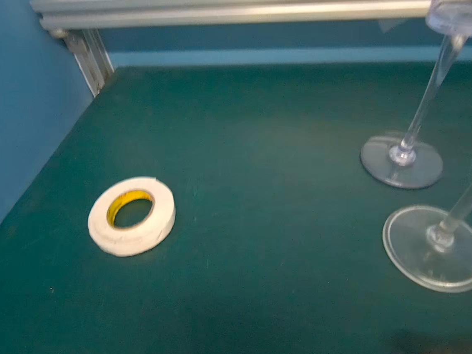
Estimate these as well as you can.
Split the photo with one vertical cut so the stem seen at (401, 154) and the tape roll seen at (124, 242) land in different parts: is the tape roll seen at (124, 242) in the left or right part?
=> Left
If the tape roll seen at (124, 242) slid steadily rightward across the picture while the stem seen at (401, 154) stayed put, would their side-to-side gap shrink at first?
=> Yes
